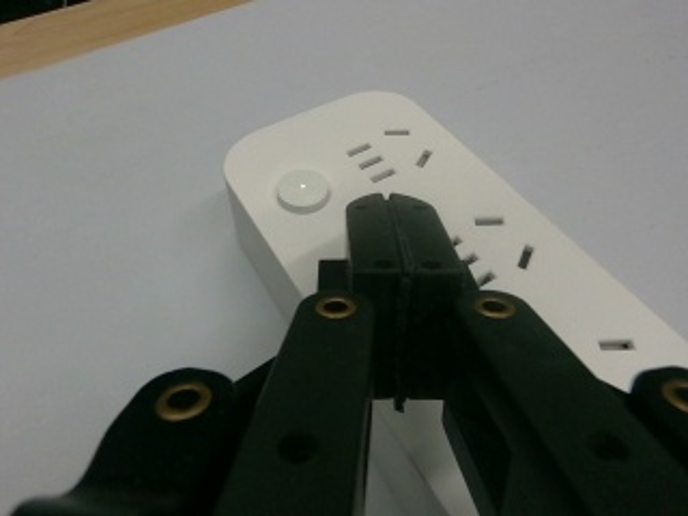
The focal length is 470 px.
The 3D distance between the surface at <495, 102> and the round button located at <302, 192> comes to 124 millimeters.
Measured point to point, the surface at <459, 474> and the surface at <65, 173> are 181 millimeters apart.
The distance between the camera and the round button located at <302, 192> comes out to 129 millimeters.
